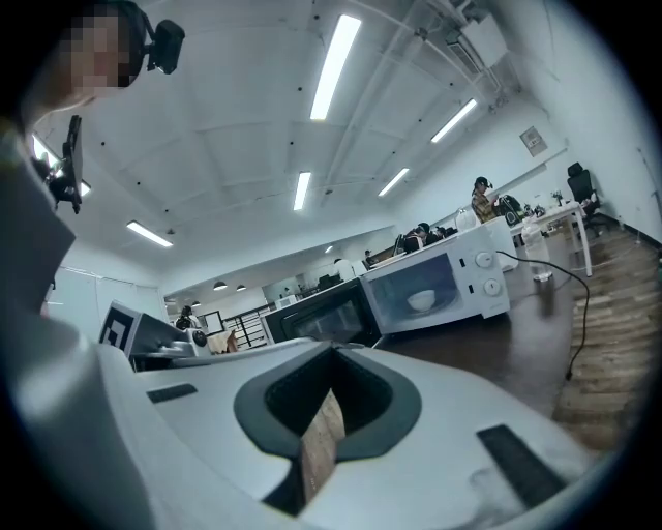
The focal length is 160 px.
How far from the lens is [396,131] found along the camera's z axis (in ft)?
8.556

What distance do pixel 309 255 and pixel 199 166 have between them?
354.9 cm

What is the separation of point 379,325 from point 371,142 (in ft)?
12.008

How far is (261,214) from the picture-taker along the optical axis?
156.91 inches

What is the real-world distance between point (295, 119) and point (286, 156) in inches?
31.90

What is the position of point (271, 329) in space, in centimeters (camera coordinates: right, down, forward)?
(-13.1, 14.5, 30.9)

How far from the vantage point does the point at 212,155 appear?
2.082 metres

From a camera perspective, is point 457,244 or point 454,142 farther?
point 454,142

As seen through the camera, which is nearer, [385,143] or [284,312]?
[284,312]

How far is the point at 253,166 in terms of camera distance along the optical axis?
8.810ft

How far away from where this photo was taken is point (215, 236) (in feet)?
11.720

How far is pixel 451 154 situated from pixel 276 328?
5014 millimetres

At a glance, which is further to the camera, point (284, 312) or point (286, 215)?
point (286, 215)

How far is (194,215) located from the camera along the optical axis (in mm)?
3060

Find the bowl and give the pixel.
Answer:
[422, 301]

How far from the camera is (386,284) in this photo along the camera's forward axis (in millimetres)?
551

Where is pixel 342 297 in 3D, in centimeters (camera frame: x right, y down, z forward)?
(3.2, 10.9, 47.5)

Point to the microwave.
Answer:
(485,274)

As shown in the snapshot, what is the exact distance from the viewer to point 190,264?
3.294 metres
